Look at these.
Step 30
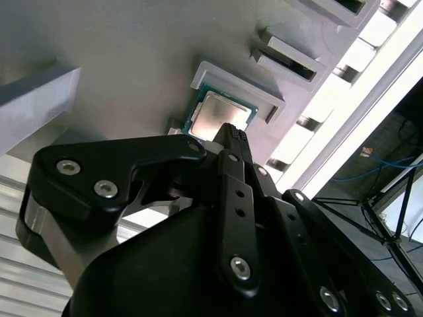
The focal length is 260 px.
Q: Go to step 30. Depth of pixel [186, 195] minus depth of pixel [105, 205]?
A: 4.0 centimeters
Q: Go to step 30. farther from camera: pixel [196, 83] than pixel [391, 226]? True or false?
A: false
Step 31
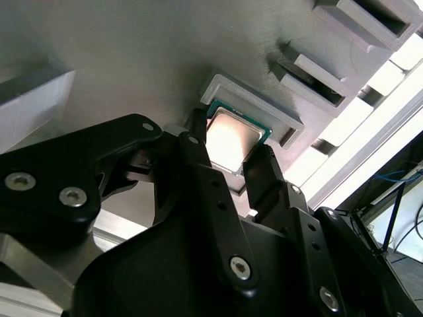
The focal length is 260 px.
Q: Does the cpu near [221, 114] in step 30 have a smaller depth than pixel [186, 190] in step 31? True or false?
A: false
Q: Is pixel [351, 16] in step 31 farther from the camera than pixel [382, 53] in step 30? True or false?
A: false
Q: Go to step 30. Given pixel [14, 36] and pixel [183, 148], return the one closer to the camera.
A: pixel [183, 148]
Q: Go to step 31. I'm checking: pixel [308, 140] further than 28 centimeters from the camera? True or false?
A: false
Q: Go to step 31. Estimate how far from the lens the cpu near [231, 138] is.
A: 14.7 centimeters
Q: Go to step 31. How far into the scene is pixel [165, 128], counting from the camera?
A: 12.3 centimeters
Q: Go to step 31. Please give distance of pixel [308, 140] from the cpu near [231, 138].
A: 5.1 centimeters
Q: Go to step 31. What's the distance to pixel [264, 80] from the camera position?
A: 14.3 centimeters
